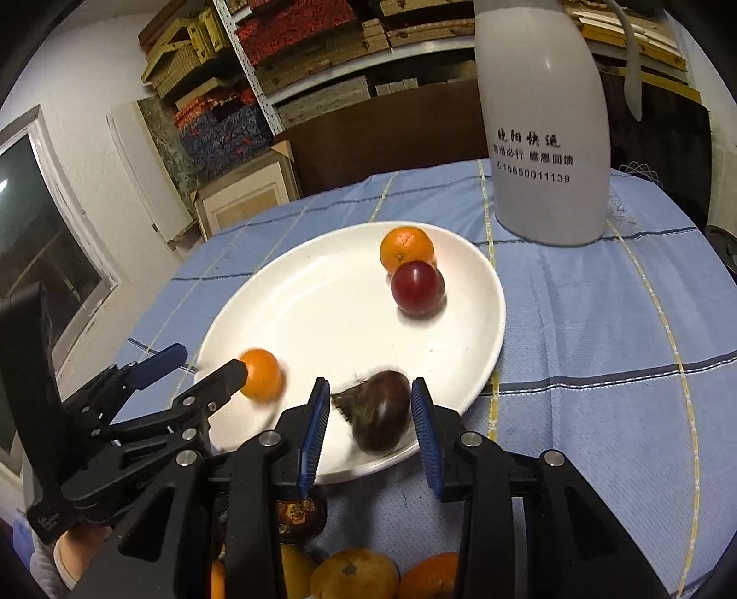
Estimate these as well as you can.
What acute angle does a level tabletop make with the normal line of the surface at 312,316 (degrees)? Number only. 89
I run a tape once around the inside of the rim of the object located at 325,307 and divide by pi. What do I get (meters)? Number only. 0.246
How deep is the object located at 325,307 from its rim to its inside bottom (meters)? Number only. 0.033
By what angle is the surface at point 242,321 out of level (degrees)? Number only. 42
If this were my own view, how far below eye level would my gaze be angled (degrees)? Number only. 40
